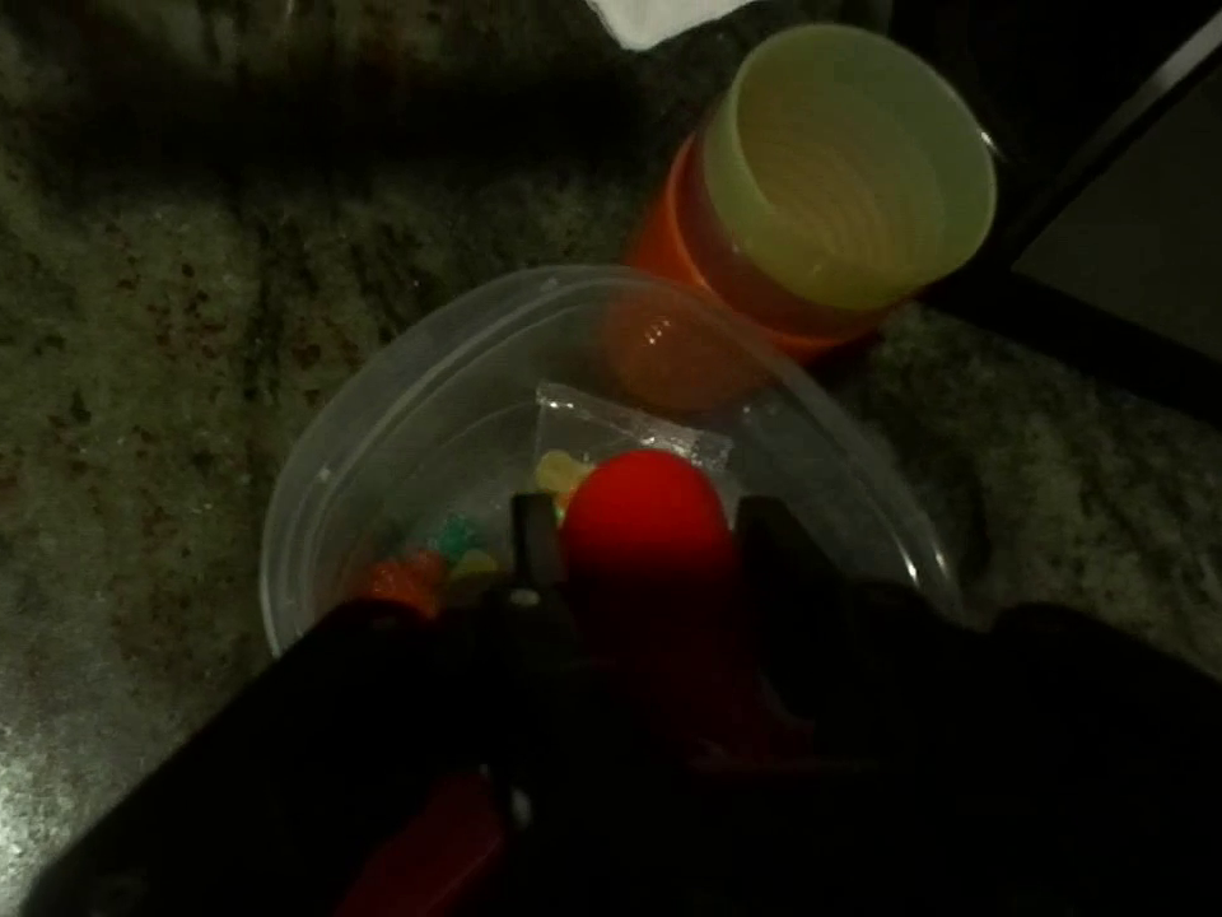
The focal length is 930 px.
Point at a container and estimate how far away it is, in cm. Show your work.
Position in the image: (820, 212)
Edge pixels: (758, 323), (912, 54)
Size in the image = sqrt((912 - 758)^2 + (323 - 54)^2) = 310 px
True size ≈ 8.2 cm
Depth = focal length * true size / size in the image = 930 * 8.2 / 310 = 24.6 cm
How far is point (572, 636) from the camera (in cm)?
11.7
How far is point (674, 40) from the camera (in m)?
0.394
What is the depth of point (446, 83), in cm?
35.8
